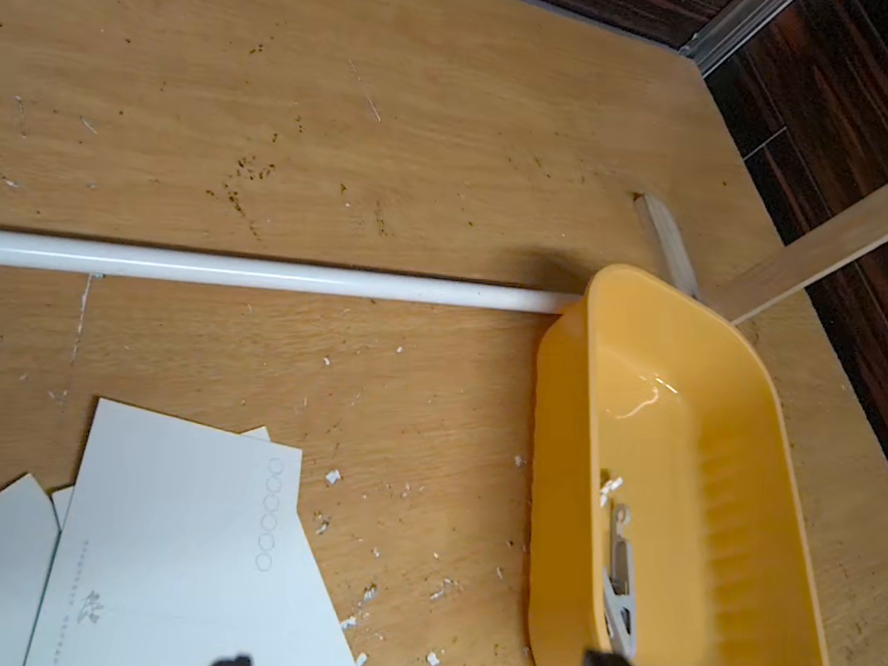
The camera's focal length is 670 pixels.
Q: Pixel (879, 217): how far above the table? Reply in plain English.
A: Its height is 152 millimetres.
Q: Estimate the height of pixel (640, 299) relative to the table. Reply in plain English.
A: It's 52 millimetres up.
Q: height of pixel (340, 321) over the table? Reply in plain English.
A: It's 0 millimetres up.
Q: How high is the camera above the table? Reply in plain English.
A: It's 292 millimetres up.
